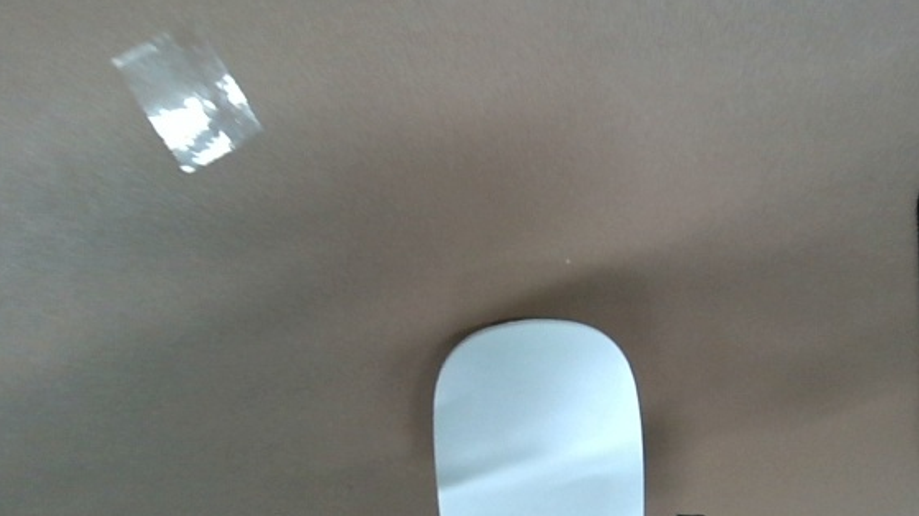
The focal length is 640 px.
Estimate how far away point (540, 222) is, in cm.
17.2
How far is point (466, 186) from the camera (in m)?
0.168
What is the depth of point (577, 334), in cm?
17.6
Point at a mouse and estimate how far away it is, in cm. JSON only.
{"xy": [536, 406], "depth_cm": 17.8}
